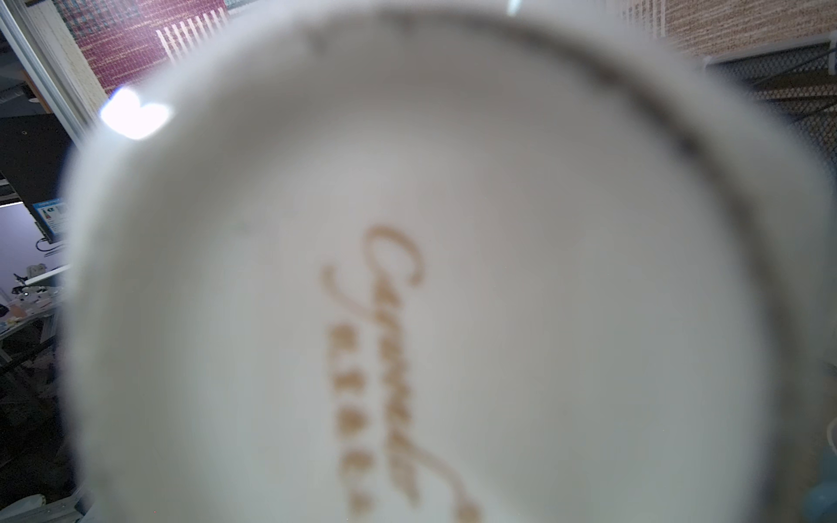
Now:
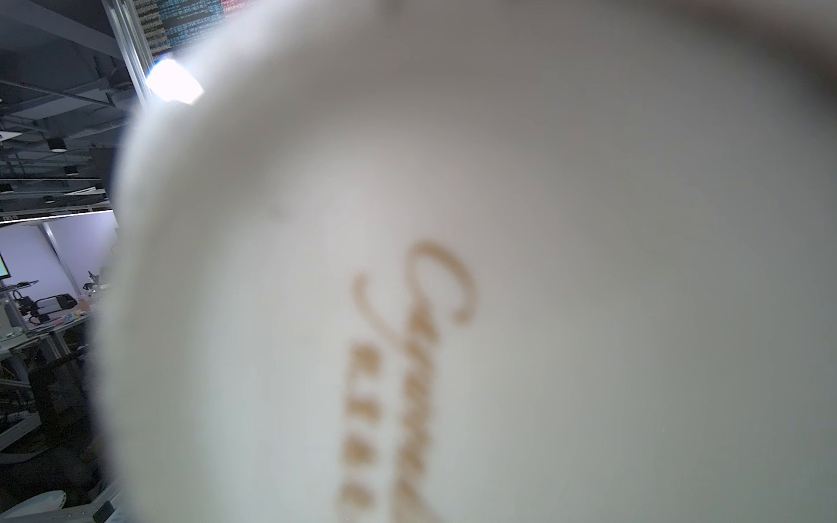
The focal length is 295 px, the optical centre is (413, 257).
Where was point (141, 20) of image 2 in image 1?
out of view
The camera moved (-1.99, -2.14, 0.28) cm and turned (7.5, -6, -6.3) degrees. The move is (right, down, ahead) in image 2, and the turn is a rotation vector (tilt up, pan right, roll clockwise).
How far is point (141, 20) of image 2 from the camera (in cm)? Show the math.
Match in image 1: out of view, so can't triangulate
Depth by eye ~ 59.7 cm
